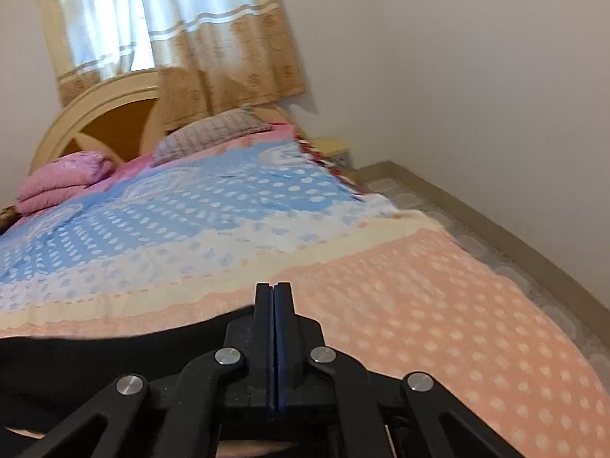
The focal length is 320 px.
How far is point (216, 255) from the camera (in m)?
0.537
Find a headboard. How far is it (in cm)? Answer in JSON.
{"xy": [114, 109], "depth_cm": 168.1}
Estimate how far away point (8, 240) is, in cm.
108.6
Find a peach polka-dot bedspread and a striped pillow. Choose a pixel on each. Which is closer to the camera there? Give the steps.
Peach polka-dot bedspread: pixel (411, 304), depth ≈ 27.0 cm
Striped pillow: pixel (228, 125), depth ≈ 155.0 cm
Compare the depths: 27.0 < 155.0
Closer to the camera: peach polka-dot bedspread
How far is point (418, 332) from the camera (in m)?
0.232
